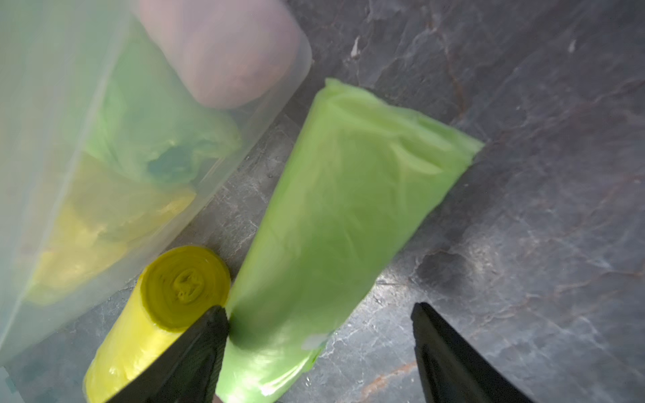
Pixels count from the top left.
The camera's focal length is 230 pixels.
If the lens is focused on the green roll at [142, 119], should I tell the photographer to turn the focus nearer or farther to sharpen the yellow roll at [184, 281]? farther
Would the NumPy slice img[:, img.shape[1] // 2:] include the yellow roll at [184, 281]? no
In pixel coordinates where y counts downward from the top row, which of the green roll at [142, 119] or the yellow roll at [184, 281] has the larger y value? the yellow roll
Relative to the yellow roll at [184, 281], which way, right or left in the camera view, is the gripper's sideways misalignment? right
